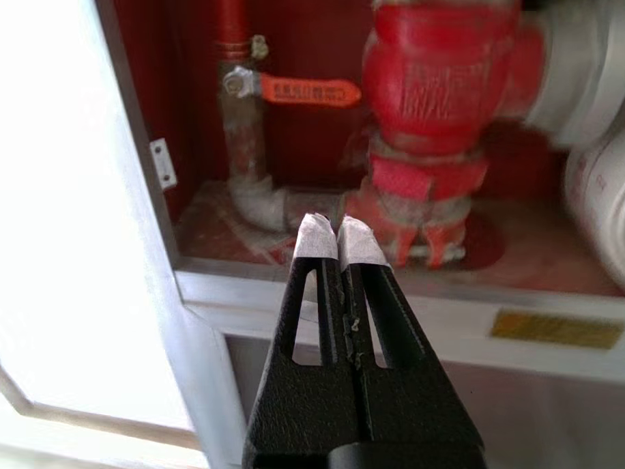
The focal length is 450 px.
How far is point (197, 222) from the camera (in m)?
0.463
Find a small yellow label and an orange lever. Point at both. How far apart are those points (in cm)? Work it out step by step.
Small yellow label: pixel (579, 332), depth ≈ 33.9 cm
Orange lever: pixel (285, 91), depth ≈ 31.1 cm
Gap across the image ≈ 28.5 cm
Depth gap = 33.9 - 31.1 = 2.8 cm
Straight-line distance = √(gap across the image² + depth gap²) = √(28.5² + 2.8²) = 28.6 cm
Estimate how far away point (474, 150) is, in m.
0.333
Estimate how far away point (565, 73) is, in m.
0.277
